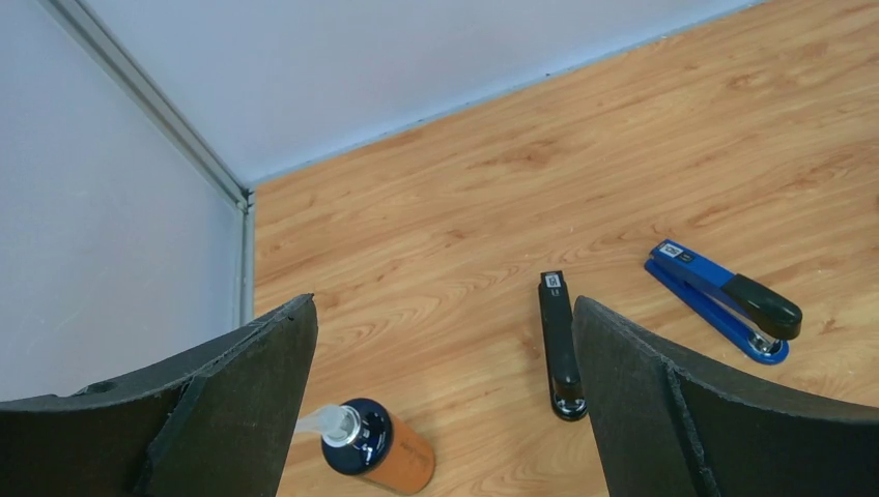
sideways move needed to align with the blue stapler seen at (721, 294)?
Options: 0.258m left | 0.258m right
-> 0.258m right
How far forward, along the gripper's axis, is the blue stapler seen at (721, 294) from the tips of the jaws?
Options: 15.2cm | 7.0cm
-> 15.2cm
